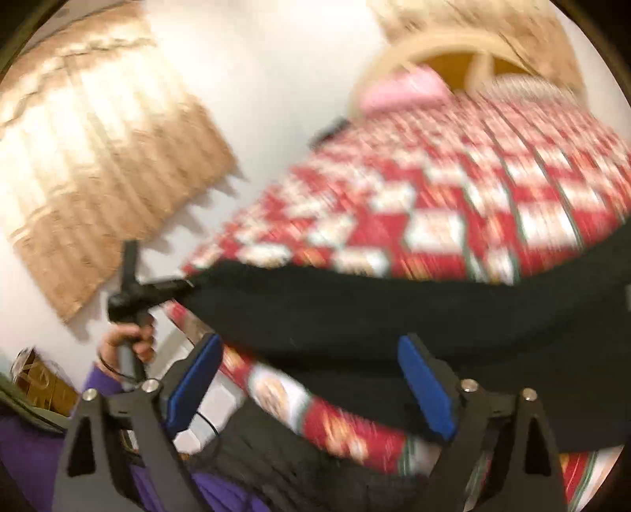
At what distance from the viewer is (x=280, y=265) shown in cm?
39.3

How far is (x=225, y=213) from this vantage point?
1557 mm

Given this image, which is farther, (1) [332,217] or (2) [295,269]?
(1) [332,217]

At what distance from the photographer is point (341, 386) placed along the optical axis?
19.5cm

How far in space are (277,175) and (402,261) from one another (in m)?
1.747

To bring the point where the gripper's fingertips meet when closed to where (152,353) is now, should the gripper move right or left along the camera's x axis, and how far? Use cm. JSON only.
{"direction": "left", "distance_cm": 23.5}

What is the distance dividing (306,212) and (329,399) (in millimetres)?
437

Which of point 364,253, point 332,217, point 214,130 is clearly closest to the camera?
point 364,253

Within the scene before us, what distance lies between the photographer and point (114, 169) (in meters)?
0.880

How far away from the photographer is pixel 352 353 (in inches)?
8.22

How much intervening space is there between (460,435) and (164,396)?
9.9 centimetres

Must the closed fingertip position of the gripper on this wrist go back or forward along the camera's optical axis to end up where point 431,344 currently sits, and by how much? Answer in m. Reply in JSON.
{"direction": "forward", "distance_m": 0.050}

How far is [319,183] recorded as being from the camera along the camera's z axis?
2.269 feet

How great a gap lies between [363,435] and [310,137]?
7.445 feet

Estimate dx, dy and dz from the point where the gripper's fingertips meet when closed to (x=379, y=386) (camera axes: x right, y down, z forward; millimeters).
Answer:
(57, 61, 48)

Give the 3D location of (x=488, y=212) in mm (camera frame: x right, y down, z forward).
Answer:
(248, -77, 262)

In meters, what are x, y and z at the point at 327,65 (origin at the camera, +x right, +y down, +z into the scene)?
(0.153, -1.719, 1.511)

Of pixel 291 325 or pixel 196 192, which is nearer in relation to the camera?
pixel 291 325

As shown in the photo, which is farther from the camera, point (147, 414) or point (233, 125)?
point (233, 125)

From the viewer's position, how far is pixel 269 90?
161.6 centimetres

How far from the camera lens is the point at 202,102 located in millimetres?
1280

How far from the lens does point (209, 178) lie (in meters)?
1.352

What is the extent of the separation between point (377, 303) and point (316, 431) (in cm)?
14.1

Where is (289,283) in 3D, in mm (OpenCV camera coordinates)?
(-28, 22, 340)

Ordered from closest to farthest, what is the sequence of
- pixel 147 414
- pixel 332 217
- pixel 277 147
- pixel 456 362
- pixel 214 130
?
pixel 147 414, pixel 456 362, pixel 332 217, pixel 214 130, pixel 277 147

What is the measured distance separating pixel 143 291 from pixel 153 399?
12.02 inches

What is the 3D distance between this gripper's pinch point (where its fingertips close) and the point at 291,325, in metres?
0.146
